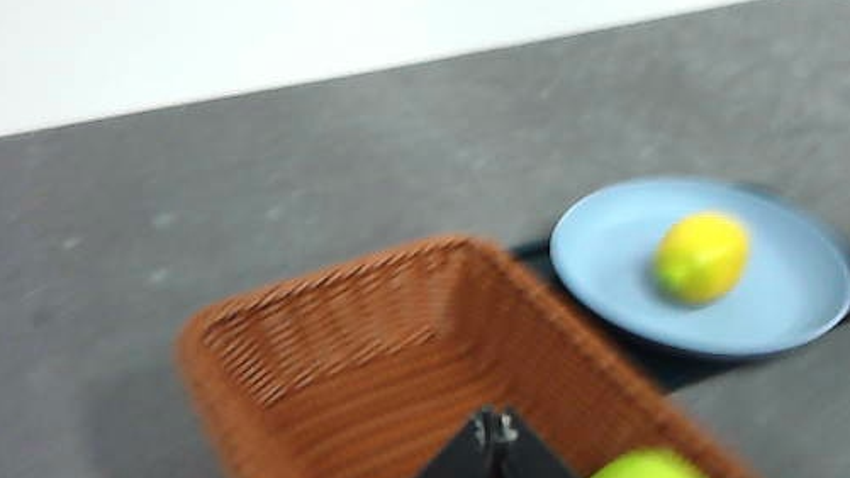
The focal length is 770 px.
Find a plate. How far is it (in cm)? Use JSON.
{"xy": [788, 297], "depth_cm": 53.3}
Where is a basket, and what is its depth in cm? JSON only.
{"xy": [331, 363], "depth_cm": 45.7}
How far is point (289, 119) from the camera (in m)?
0.735
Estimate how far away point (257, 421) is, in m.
0.408
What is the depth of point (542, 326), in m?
0.431
